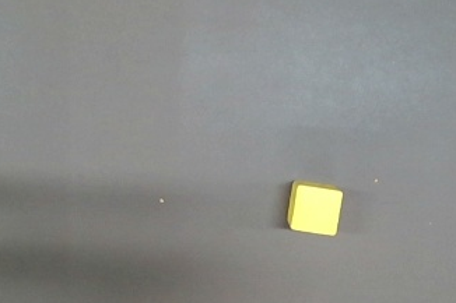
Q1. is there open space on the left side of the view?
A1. Yes, the left side is clear apart from a tiny speck.

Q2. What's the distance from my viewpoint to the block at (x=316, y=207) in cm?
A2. Roughly 58.1 cm

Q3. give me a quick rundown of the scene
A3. A single yellow block with rounded corners sits on a plain grey surface, right of centre and toward the bottom. A few tiny pale specks are scattered around, and darker shadowy bands run across the lower left. The rest of the surface is empty.

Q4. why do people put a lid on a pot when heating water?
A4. A lid traps heat and steam, so the water boils faster and uses less energy.

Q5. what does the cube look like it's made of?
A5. It looks like painted wood or plastic, but I can't tell which from the photo.

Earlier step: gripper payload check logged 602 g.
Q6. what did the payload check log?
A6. The payload check logged 602 g.

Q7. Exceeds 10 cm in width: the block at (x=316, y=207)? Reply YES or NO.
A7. NO

